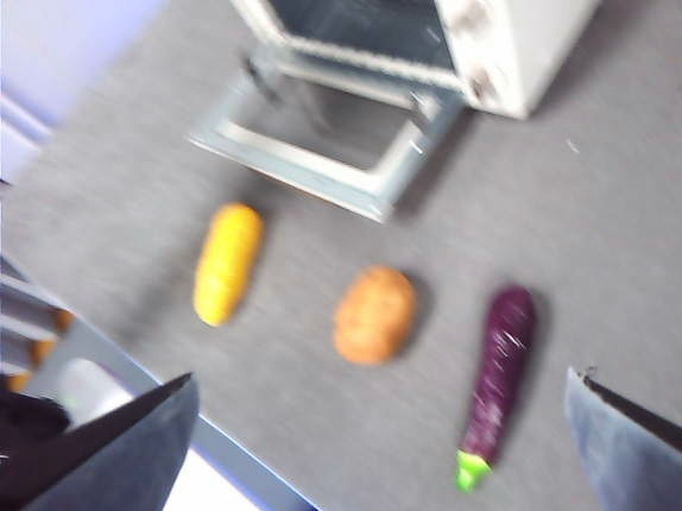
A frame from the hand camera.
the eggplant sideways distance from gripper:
Right: 8.7 cm.
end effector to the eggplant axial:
25.3 cm.
